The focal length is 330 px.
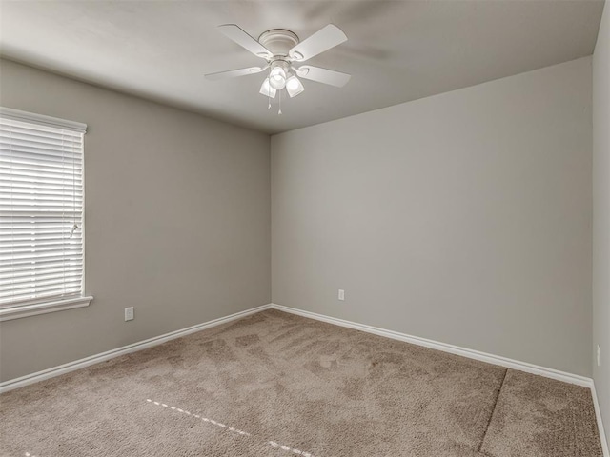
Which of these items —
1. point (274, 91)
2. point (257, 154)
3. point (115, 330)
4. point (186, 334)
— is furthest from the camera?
point (257, 154)

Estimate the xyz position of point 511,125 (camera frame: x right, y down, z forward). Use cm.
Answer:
(167, -84, 271)

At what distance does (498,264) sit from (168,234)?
10.2 feet

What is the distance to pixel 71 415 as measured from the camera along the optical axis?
7.00 ft

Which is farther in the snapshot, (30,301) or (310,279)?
(310,279)

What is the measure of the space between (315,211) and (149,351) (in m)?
2.30

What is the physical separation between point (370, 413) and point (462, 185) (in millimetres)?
2033

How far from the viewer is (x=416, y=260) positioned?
328 centimetres

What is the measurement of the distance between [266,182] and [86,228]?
2.22m

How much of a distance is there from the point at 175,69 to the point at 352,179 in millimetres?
2036

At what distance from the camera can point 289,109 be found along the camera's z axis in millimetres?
3443

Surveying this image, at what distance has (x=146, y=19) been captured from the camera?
6.26 feet

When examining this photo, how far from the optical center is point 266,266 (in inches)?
177

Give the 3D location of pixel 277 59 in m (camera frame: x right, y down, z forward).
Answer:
(-0.17, -1.06, 2.10)

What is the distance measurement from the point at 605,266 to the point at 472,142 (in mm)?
1460

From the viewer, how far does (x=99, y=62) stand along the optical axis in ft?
7.97

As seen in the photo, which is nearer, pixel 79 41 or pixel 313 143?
pixel 79 41

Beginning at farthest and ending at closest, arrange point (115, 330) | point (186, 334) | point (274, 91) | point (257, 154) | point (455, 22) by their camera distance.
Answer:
point (257, 154)
point (186, 334)
point (115, 330)
point (274, 91)
point (455, 22)

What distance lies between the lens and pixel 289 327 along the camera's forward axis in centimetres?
380

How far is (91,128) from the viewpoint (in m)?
2.83

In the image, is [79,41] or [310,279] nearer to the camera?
[79,41]

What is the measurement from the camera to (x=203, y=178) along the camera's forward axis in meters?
3.72

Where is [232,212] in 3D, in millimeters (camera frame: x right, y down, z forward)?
(-882, -190, 4039)
